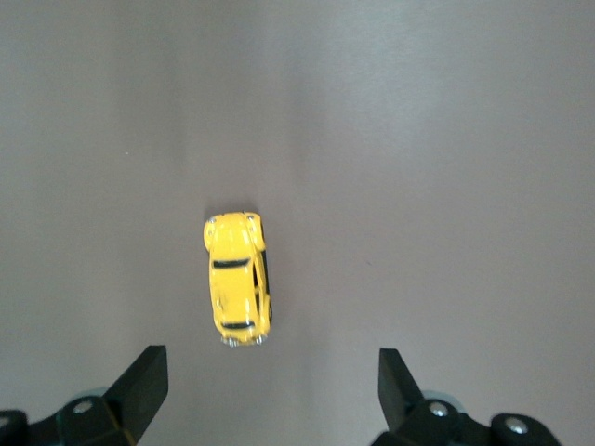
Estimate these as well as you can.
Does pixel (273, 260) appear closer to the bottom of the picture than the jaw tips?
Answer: no
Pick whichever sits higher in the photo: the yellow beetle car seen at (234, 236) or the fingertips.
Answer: the yellow beetle car seen at (234, 236)
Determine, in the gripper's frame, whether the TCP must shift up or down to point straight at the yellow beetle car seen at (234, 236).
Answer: up
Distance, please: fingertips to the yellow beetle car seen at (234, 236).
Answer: 126mm
